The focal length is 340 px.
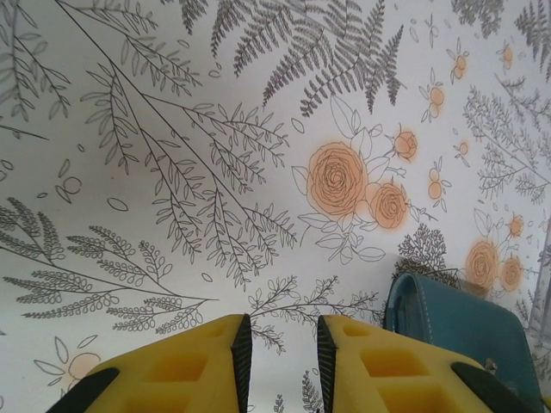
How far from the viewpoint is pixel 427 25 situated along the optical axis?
21.2 cm

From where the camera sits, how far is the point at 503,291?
259mm

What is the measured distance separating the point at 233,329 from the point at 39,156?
9.5 centimetres

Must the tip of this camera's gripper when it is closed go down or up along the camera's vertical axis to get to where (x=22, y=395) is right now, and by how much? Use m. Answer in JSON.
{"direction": "down", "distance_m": 0.031}

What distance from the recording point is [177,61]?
13.8 centimetres

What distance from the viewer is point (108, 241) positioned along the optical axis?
12.7 centimetres

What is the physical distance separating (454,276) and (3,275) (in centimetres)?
24.5

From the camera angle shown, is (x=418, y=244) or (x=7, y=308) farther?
(x=418, y=244)

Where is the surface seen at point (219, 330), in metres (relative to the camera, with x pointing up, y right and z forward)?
(-0.030, -0.014, 0.080)

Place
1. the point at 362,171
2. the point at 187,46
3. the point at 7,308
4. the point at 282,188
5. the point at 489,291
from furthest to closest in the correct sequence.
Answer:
the point at 489,291
the point at 362,171
the point at 282,188
the point at 187,46
the point at 7,308

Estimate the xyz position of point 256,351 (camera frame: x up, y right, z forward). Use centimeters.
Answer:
(-6.8, -1.0, 15.8)

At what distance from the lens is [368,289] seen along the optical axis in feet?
0.628

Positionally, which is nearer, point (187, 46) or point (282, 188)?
point (187, 46)

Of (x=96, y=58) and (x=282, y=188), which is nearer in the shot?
(x=96, y=58)

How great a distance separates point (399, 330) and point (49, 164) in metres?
0.190

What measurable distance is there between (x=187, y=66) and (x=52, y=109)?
0.054 m

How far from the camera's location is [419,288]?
18.5cm

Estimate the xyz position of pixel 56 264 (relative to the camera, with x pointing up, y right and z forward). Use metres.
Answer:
(-0.021, -0.080, 0.119)

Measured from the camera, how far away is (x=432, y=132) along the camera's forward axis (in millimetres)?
216

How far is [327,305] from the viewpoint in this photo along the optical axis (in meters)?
0.177

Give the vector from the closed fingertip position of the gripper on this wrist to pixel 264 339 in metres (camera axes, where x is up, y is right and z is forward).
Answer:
(-0.029, -0.008, 0.066)

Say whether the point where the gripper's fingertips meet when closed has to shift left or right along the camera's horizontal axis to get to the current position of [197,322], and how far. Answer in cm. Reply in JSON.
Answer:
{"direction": "left", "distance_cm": 3.7}

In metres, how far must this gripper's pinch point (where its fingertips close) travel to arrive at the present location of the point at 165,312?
0.066

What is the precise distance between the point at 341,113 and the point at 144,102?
9.9cm

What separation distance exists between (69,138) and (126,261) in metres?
0.050

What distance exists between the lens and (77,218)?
0.400 ft

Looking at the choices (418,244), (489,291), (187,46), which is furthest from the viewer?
(489,291)
